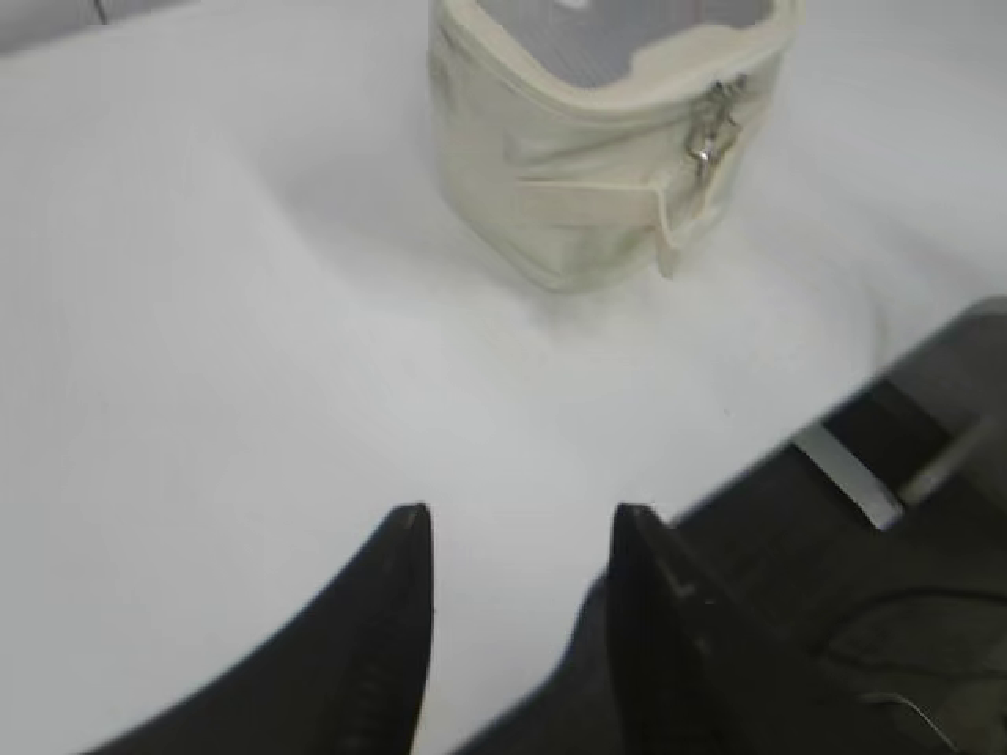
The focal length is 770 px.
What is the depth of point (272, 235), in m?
0.48
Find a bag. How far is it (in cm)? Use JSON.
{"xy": [595, 121], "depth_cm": 36.1}
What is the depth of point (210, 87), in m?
0.57
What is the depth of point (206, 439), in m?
0.40
